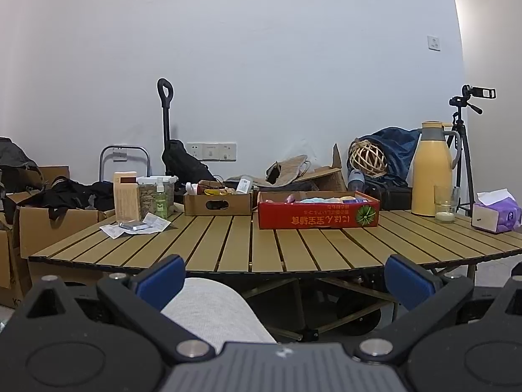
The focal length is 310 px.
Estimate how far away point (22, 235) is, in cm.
85.4
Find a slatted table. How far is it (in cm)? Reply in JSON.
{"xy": [288, 248], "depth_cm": 64.4}
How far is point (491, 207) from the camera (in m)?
0.693
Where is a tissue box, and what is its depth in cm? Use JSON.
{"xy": [496, 216], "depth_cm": 66.9}
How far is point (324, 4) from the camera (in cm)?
153.6
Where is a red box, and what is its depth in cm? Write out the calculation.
Location: (318, 216)
Endpoints: (257, 210), (379, 210)
Span in the image = 379 − 257 = 122 px
Real span ≈ 32.4 cm
Distance from the camera = focal length × real span ÷ span in the image = 310 × 32.4 ÷ 122 = 82.3 cm
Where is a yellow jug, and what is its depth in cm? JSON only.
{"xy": [432, 169], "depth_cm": 91.6}
